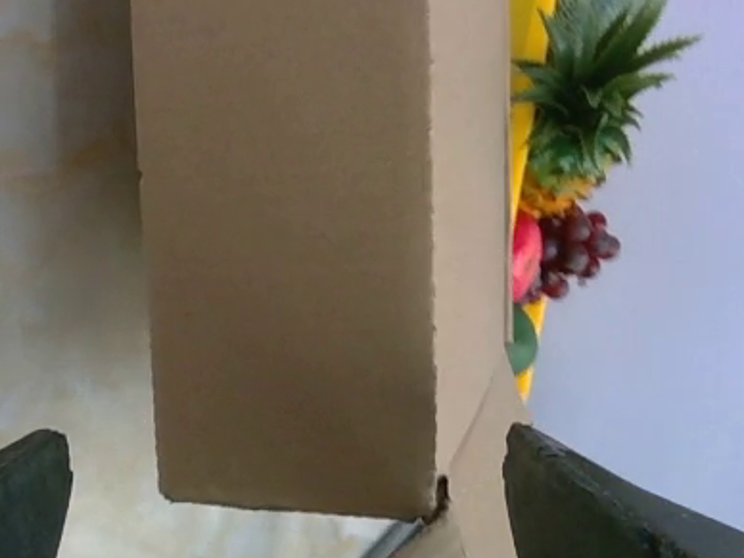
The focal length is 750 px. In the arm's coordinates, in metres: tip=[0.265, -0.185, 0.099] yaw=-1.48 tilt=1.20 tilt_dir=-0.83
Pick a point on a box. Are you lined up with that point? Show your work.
Box: at (321, 27)
Going straight down, the gripper lands at: (283, 446)
Gap right in the picture ≈ 0.011 m
Gap up in the picture ≈ 0.078 m
Picture right, in the arm's axes = (cos(yaw), sin(yaw)) = (cos(-1.48), sin(-1.48)) = (0.091, -0.996)
Picture up, in the arm's axes = (-sin(yaw), cos(yaw)) = (0.996, 0.091)
Move = gap right · picture right + gap up · picture up = 0.011 · (0.091, -0.996) + 0.078 · (0.996, 0.091) = (0.079, -0.004) m
Target = tip + move = (0.265, -0.185) + (0.079, -0.004) = (0.344, -0.189) m
Distance to move = √(0.079² + (-0.004)²) = 0.079 m
Lined up (within 0.02 m)? 0.079 ≥ 0.02, so no
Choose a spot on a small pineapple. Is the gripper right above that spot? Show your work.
Small pineapple: at (585, 89)
Going straight down, the gripper lands at: (283, 446)
Gap right in the picture ≈ 0.362 m
Gap up in the picture ≈ 0.087 m
Picture right, in the arm's axes = (cos(yaw), sin(yaw)) = (cos(-1.48), sin(-1.48)) = (0.091, -0.996)
Picture up, in the arm's axes = (-sin(yaw), cos(yaw)) = (0.996, 0.091)
Move = gap right · picture right + gap up · picture up = 0.362 · (0.091, -0.996) + 0.087 · (0.996, 0.091) = (0.120, -0.353) m
Target = tip + move = (0.265, -0.185) + (0.120, -0.353) = (0.385, -0.538) m
Distance to move = √(0.120² + (-0.353)²) = 0.373 m
Lined up (within 0.02 m)? 0.373 ≥ 0.02, so no
